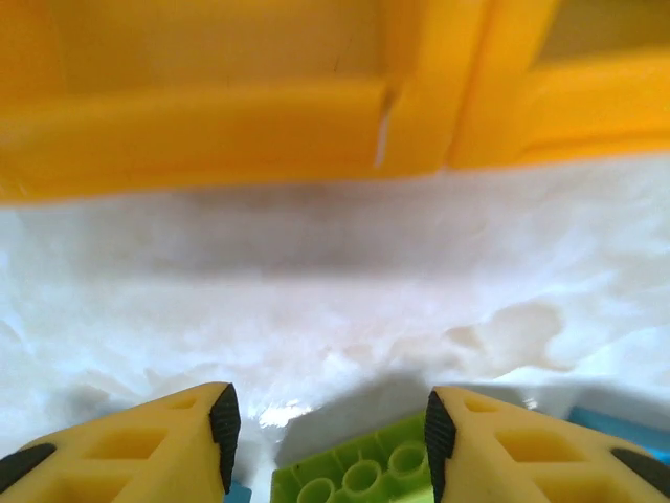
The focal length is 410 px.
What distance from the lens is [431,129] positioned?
91mm

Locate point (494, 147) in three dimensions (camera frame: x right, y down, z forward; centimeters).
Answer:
(3.9, -2.5, 9.6)

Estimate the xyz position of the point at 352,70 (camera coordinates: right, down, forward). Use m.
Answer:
(0.007, -0.057, 0.127)

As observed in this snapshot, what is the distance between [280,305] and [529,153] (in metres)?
0.088

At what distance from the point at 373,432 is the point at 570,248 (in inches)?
3.62

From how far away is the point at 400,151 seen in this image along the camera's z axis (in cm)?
9.7

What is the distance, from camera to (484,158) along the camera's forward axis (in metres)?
0.099

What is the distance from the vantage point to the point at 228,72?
127 mm

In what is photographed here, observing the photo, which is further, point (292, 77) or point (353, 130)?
point (292, 77)

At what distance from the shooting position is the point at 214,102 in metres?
0.087

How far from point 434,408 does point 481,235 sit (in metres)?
0.069

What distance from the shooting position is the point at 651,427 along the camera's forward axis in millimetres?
146

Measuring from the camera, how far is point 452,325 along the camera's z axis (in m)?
0.141

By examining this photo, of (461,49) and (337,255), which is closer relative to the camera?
(461,49)

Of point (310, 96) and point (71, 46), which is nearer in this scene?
point (310, 96)

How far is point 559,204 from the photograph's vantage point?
0.134 m

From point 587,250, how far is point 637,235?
17mm
